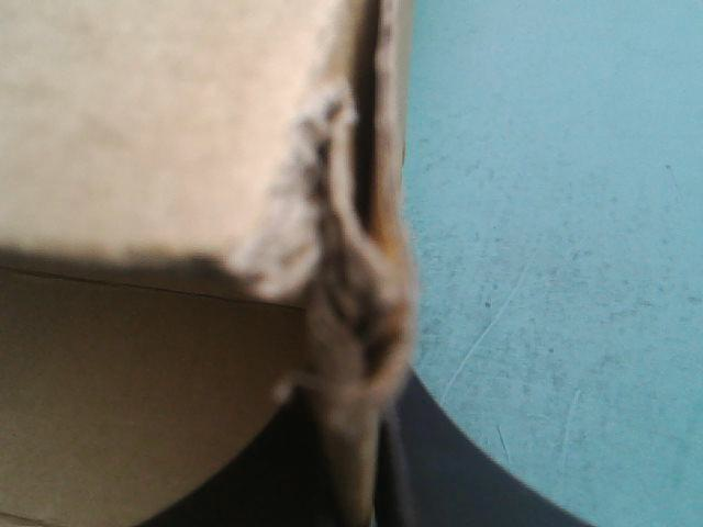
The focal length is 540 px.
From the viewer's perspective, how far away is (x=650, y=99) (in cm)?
29.0

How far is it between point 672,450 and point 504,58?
212 mm

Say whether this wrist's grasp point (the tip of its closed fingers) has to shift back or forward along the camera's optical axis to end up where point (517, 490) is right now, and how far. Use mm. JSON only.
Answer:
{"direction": "back", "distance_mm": 55}

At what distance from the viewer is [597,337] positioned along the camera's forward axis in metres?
0.231

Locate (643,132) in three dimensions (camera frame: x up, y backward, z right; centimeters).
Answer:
(5.4, -28.0, 15.0)

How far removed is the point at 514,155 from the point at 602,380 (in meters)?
0.116

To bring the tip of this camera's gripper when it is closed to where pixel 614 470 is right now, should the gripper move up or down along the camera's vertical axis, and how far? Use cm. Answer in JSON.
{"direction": "down", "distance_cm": 5.6}

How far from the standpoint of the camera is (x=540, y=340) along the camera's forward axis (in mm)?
232

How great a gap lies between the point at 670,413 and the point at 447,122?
16.8cm

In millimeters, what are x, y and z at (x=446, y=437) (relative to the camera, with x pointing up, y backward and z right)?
(-30, -82, 14)

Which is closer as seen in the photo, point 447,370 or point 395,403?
point 395,403

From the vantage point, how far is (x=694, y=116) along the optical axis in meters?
0.282

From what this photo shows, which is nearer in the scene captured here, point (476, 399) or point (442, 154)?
point (476, 399)

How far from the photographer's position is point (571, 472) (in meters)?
0.207

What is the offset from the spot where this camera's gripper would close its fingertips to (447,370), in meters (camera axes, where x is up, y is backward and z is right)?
(-0.024, -0.106, 0.039)

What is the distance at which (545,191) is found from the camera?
0.267 m

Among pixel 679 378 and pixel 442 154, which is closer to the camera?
pixel 679 378

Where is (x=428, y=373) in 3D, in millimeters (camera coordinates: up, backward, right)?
(-57, -228, 33)

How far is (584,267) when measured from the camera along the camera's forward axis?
24.7 cm

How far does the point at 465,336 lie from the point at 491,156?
98 mm

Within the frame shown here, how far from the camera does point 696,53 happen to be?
0.303m

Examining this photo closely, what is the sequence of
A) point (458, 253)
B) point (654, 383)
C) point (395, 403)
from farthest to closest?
point (458, 253) > point (654, 383) > point (395, 403)

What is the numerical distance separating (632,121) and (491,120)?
0.071 meters

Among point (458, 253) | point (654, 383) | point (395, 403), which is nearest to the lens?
point (395, 403)

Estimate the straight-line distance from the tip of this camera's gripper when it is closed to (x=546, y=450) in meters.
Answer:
0.126

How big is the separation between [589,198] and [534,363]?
0.089 m

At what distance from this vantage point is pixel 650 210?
0.258 meters
